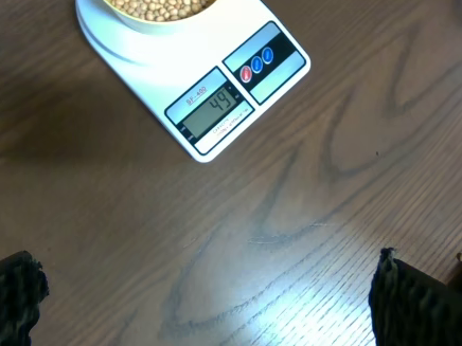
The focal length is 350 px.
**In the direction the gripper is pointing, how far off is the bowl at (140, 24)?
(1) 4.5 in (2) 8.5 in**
(2)

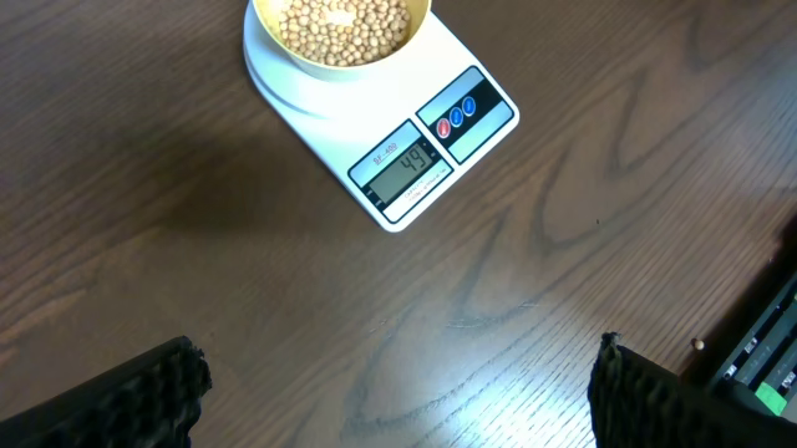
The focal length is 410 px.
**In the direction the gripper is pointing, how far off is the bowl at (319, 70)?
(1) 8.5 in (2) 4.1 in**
(1)

